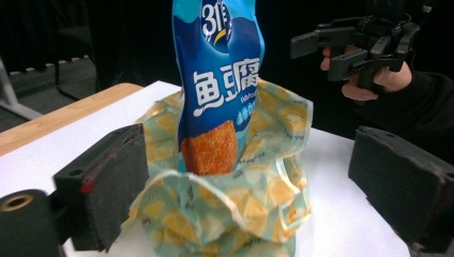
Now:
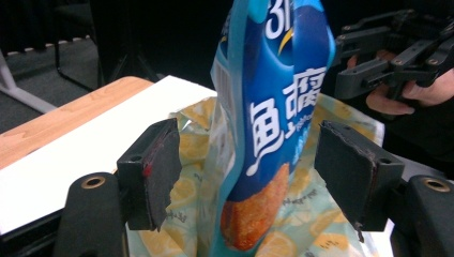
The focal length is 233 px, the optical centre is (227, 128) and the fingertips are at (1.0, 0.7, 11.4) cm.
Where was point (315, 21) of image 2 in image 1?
[248, 28]
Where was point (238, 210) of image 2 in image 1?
[193, 145]
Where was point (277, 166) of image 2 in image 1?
[222, 119]
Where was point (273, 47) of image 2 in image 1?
[209, 40]
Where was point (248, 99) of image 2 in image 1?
[191, 68]
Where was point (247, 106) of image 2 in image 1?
[189, 72]
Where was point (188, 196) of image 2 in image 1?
[167, 155]
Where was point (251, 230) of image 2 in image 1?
[207, 170]
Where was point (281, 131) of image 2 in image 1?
[221, 94]
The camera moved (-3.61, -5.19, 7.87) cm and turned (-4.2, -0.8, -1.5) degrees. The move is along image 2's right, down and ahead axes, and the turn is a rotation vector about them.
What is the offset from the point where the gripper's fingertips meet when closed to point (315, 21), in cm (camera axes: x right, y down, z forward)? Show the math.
Match in image 1: (248, 28)
Lens distortion: small
With the camera's turn undone = (248, 28) rotated by (4.2, 0.8, 1.5) degrees = (255, 8)
Shift in x = 255 - 315 = -60 px
Pixels from centre = 255 - 227 = 28 px
Depth = (focal length · move right - pixels from centre · move ahead) / shift = (233 · (-3.61) - 28 · 7.87) / (-60) = (-841.13 - 220.36) / (-60) = -1061.49 / (-60) = 17.7 cm
Right of the camera = (x - centre x) · depth / focal length = (315 - 227) · 17.7 / 233 = 6.7 cm
Down from the camera = (y - centre y) · depth / focal length = (21 - 128) · 17.7 / 233 = -8.1 cm
Offset = (right, down, depth) - fingertips = (6.7, -8.1, 17.7) - (1.0, 0.7, 11.4) = (5.7, -8.8, 6.3) cm
Between the fingers? no
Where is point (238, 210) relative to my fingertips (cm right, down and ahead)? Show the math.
Match in image 1: (193, 145)
Lens distortion: small
With the camera's turn undone = (193, 145) rotated by (4.2, 0.8, 1.5) degrees = (196, 127)
Shift in y = 127 - 210 = -83 px
Pixels from centre = 127 - 128 = -1 px
Depth = (focal length · move down - pixels from centre · move ahead) / shift = (233 · (-5.19) - (-1) · 7.87) / (-83) = (-1209.27 - (-7.87)) / (-83) = -1201.4 / (-83) = 14.5 cm
Right of the camera = (x - centre x) · depth / focal length = (238 - 227) · 14.5 / 233 = 0.7 cm
Down from the camera = (y - centre y) · depth / focal length = (210 - 128) · 14.5 / 233 = 5.1 cm
Offset = (right, down, depth) - fingertips = (0.7, 5.1, 14.5) - (1.0, 0.7, 11.4) = (-0.3, 4.4, 3.1) cm
Between the fingers? no
